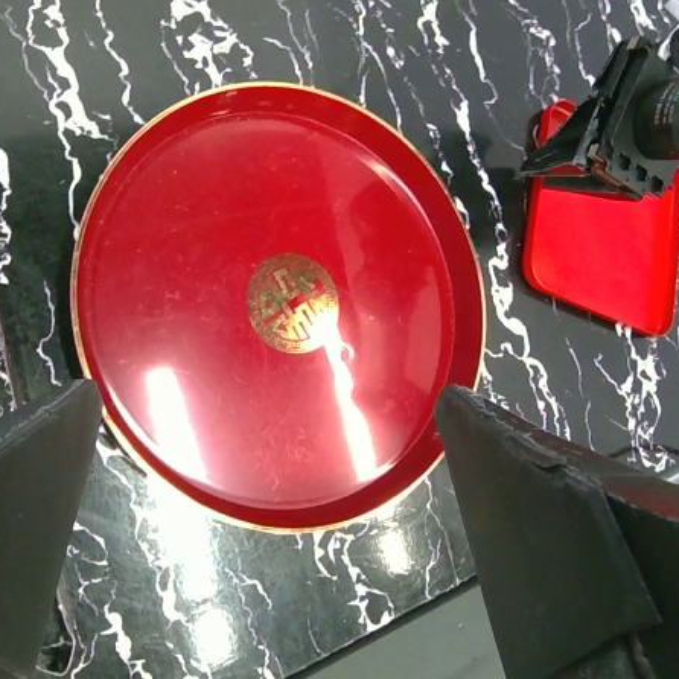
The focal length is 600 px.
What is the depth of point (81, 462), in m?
0.136
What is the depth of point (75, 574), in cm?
34.5
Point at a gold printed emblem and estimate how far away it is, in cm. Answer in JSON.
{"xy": [293, 294], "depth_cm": 41.7}
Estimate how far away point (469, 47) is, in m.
0.521
